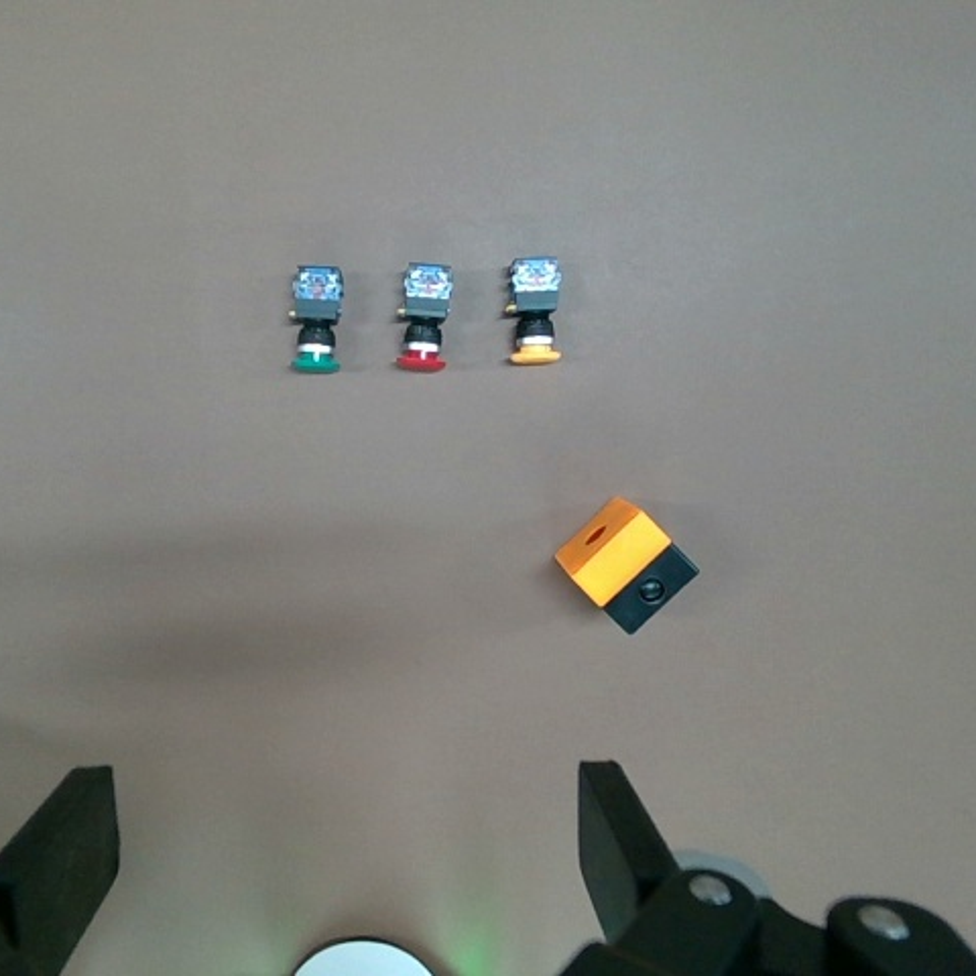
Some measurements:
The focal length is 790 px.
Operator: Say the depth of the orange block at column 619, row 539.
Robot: The camera is 57.5 cm from the orange block at column 619, row 539.
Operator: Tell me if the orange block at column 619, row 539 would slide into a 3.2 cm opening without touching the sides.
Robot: Nope
